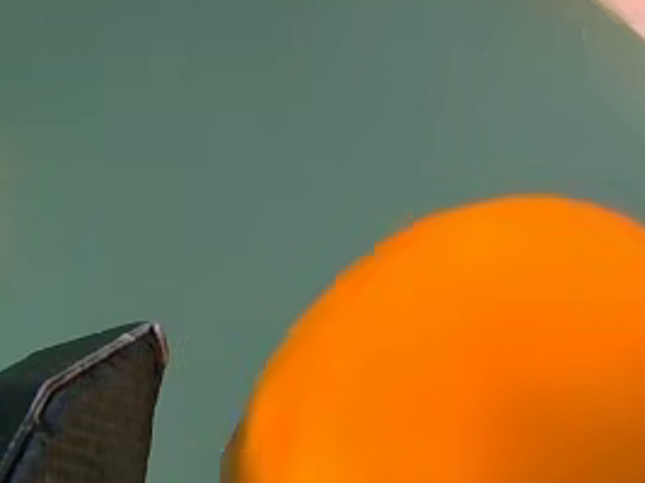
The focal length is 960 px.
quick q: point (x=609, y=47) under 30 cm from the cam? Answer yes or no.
yes

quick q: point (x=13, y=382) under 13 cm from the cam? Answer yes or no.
yes

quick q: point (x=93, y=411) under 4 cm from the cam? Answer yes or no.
no

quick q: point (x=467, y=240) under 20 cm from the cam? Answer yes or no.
yes

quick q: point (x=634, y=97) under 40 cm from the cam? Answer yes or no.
yes

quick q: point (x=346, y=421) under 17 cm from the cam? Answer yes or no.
yes

